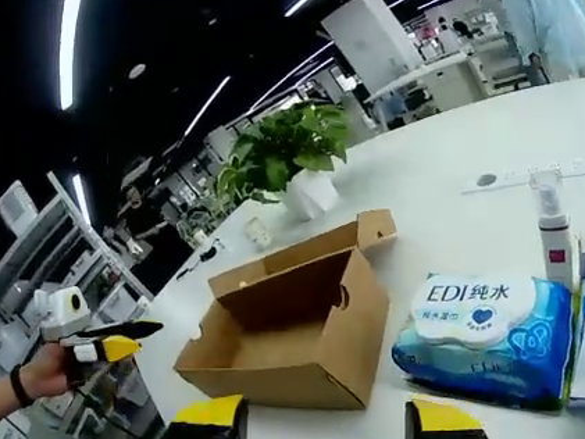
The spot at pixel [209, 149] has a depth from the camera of 544.4 cm.
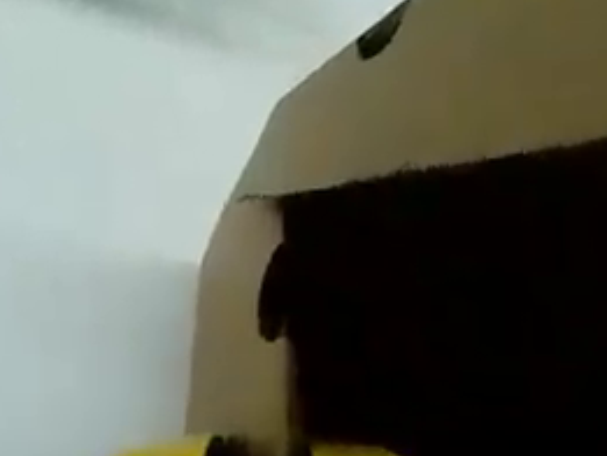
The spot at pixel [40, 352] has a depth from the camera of 16.0 cm.
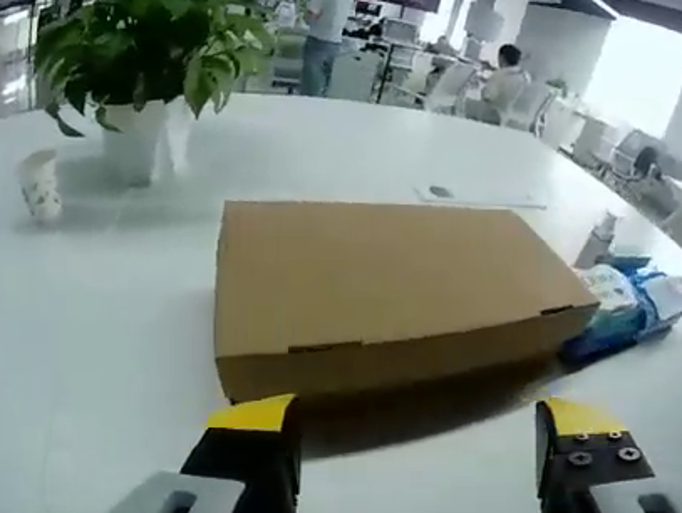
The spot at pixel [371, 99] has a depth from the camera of 315.1 cm.
